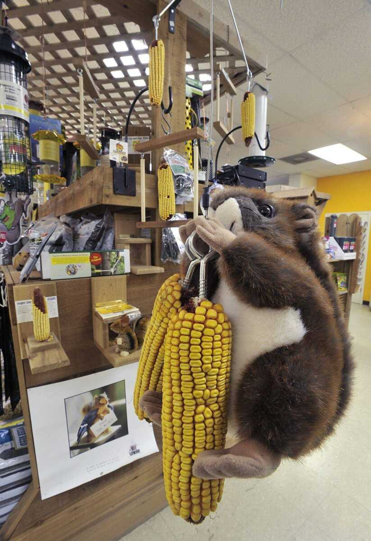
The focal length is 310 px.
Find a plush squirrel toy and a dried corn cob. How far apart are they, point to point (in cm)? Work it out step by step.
Plush squirrel toy: at (272, 332), depth ≈ 29.5 cm
Dried corn cob: at (195, 406), depth ≈ 29.5 cm
Gap in the image plane ≈ 10.1 cm
Depth gap = 29.5 - 29.5 = 0.0 cm
Distance = sqrt(gap in the image plane^2 + depth gap^2) = sqrt(10.1^2 + 0.0^2) = 10.1 cm
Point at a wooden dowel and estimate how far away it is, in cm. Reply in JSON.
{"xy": [196, 178], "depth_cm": 58.6}
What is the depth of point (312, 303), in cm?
30.3
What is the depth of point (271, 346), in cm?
29.6
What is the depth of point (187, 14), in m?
0.746
